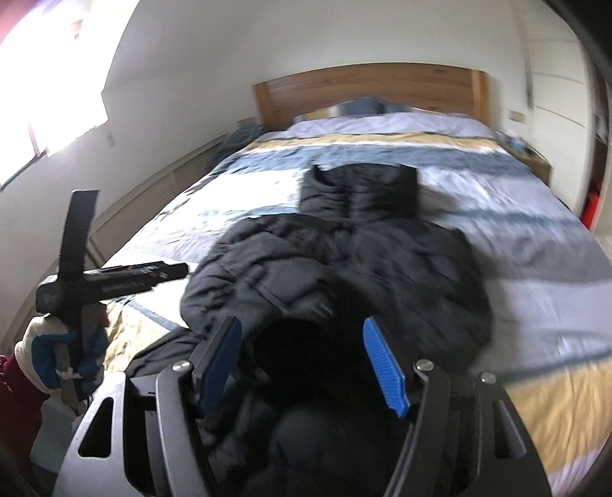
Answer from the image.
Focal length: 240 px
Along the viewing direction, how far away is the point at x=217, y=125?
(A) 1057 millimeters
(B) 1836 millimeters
(B)
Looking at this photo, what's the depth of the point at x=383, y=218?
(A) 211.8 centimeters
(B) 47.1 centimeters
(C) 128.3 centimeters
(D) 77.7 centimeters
(B)
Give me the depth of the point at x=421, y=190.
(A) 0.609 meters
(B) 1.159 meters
(A)
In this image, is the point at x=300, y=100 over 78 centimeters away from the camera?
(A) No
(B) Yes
(B)
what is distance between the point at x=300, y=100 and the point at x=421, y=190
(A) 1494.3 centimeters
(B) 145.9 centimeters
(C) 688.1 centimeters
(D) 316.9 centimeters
(B)
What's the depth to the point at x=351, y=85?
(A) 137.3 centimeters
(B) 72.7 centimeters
(A)
